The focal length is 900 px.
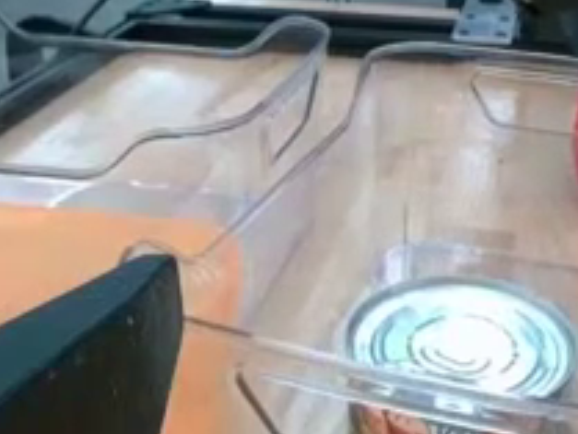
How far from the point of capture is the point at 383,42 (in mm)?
727

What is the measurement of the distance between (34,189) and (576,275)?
317mm

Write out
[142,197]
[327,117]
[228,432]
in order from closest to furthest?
[228,432] < [142,197] < [327,117]

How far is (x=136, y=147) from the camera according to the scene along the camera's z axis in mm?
587

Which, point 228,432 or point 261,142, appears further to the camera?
point 261,142

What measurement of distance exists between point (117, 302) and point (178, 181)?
46.2 cm

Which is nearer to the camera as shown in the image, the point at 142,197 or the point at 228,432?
the point at 228,432

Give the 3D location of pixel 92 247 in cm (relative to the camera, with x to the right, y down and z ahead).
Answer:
(-7.2, 1.1, 35.0)

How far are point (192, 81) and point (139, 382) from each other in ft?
2.053

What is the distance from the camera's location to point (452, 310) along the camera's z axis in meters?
0.407

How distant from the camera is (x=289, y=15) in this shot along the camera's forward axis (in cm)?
79.8

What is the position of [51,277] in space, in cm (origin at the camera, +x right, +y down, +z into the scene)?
(-9.1, 2.3, 36.5)

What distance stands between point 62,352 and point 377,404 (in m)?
0.228

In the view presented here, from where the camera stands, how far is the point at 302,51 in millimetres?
752

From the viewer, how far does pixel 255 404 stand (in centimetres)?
34.6

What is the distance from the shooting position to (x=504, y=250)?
449mm

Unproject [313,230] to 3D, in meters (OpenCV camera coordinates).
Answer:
(0.014, 0.007, 0.479)

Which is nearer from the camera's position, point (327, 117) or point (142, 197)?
point (142, 197)

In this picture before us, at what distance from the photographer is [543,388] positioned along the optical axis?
350 mm

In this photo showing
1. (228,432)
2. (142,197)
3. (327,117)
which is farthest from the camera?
(327,117)

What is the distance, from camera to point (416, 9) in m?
0.810

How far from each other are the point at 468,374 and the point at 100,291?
0.290m

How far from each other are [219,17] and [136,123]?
0.681ft
